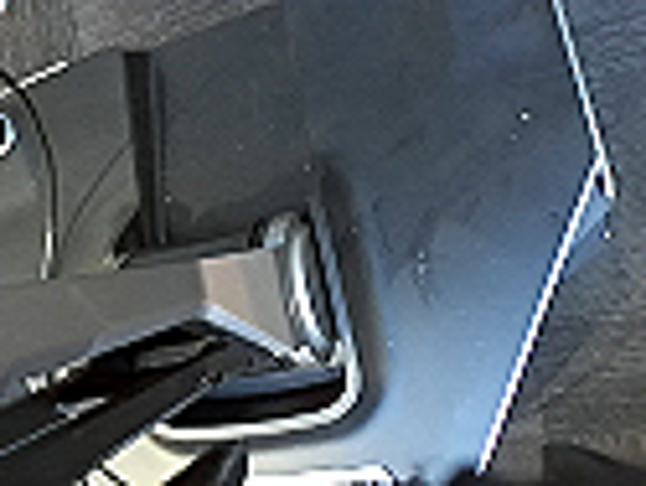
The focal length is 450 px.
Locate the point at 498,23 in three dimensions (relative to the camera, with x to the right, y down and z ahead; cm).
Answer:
(15.0, -18.7, 38.4)

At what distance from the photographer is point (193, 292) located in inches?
9.01

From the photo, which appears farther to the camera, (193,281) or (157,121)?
(157,121)

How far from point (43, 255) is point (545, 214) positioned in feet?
1.674

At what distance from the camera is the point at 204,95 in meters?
0.505

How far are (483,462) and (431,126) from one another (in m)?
0.284

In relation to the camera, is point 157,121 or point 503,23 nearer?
point 503,23

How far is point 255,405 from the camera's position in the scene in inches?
16.77

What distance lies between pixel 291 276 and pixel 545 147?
232mm

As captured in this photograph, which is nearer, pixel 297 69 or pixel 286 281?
pixel 286 281

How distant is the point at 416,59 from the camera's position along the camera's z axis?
1.321 feet

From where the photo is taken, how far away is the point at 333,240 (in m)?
0.407

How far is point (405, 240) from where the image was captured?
1.283 feet

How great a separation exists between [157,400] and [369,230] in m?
0.244

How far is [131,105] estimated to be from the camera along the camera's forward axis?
49.1 centimetres

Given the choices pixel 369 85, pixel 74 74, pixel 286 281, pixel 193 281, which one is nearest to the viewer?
pixel 193 281

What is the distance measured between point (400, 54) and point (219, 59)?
21.5cm

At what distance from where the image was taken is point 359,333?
39.4cm

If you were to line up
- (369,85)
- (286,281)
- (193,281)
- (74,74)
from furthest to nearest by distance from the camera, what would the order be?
(74,74), (369,85), (286,281), (193,281)

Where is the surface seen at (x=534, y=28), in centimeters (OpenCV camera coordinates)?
(17.7, -17.9, 37.6)

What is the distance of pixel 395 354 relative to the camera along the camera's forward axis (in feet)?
1.264

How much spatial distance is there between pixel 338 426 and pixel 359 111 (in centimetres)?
28.3

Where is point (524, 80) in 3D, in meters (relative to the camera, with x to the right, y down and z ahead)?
(0.168, -0.136, 0.375)
